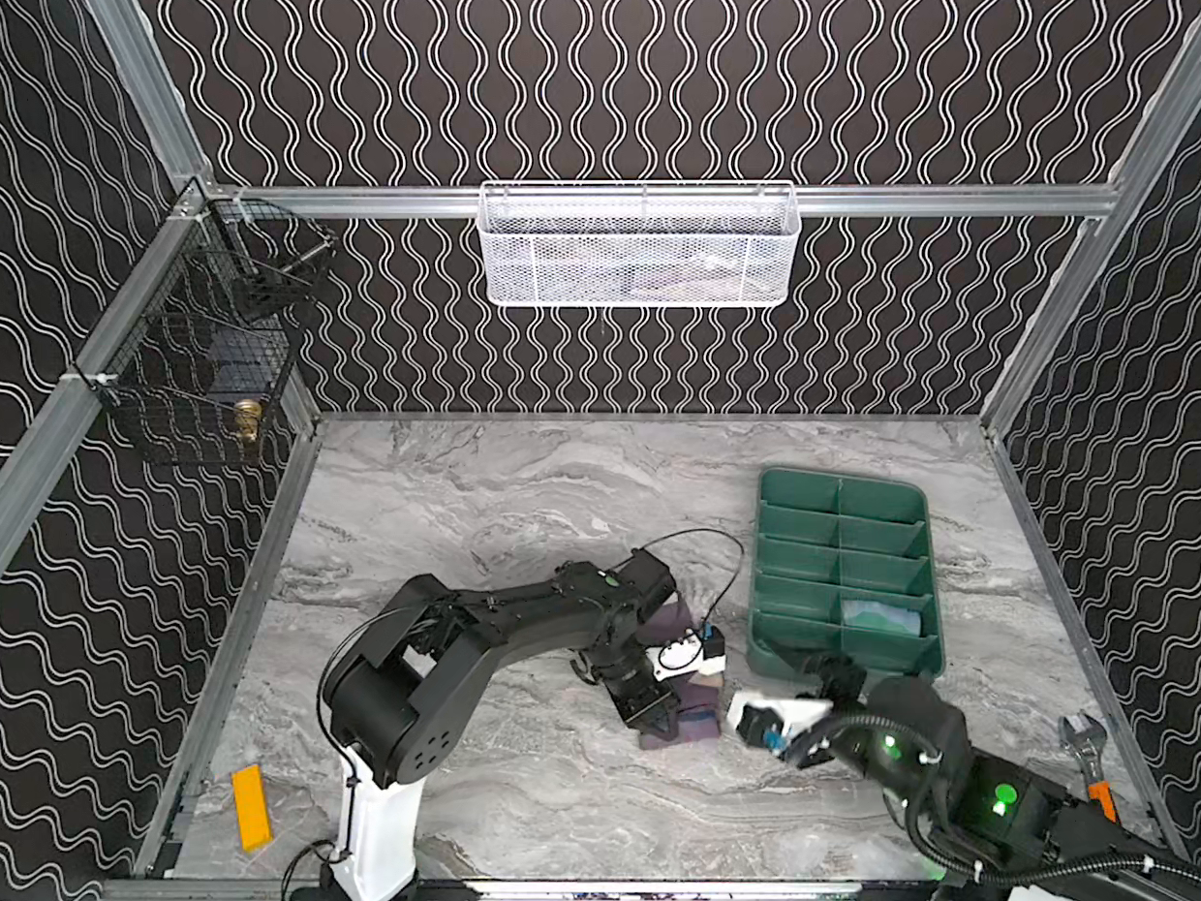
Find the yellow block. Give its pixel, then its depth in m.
(252, 790), 0.850 m
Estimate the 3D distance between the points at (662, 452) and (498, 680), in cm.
46.2
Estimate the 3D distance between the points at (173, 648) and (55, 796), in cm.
23.0
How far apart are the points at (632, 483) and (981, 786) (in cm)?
66.6
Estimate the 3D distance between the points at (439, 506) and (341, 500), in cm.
15.5
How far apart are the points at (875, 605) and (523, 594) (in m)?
0.523
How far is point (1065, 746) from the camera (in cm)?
87.6
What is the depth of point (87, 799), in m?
0.765
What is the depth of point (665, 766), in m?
0.867
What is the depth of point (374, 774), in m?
0.526
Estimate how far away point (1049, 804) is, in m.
0.560
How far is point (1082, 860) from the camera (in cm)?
52.6
